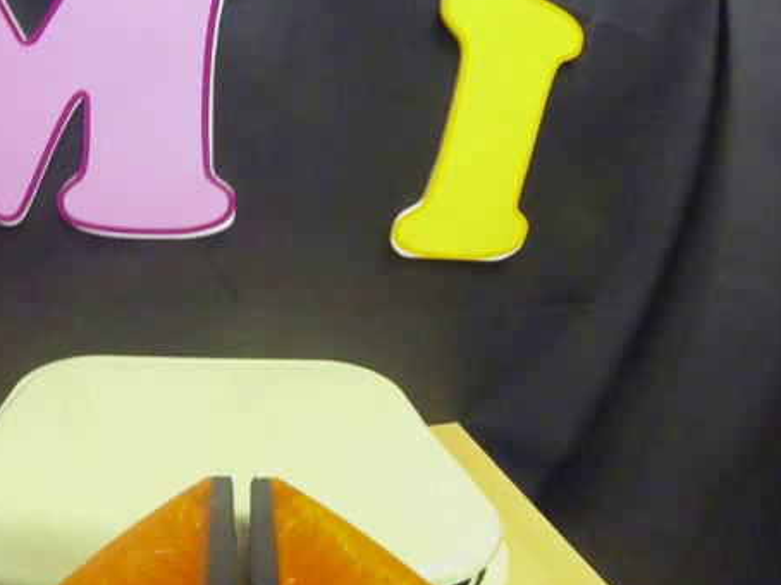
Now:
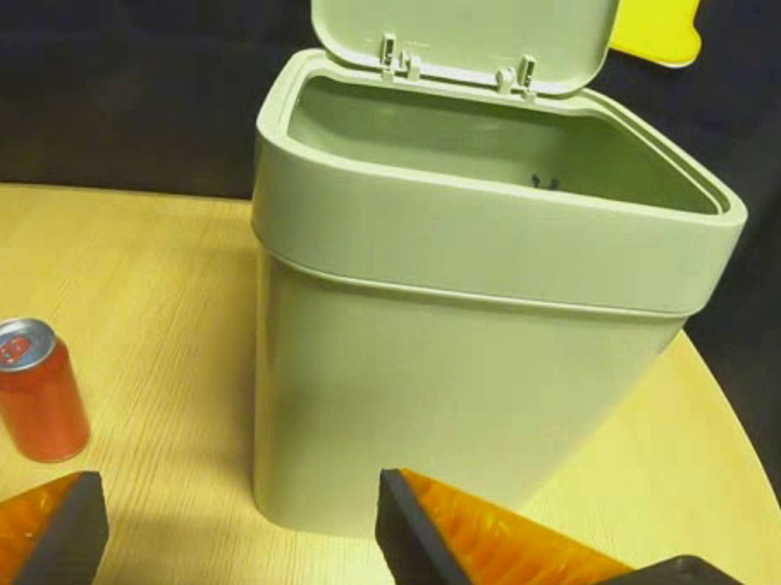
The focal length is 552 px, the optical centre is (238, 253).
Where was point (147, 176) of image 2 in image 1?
out of view
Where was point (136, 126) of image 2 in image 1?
out of view
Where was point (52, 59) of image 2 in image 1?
out of view
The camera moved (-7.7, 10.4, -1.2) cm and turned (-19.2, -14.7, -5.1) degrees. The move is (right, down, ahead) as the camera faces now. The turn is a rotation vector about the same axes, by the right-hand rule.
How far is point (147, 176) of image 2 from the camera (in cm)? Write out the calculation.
Match in image 1: out of view, so can't triangulate
Estimated depth ≈ 69.2 cm
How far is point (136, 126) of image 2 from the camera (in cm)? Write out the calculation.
Match in image 1: out of view, so can't triangulate
Estimated depth ≈ 62.7 cm
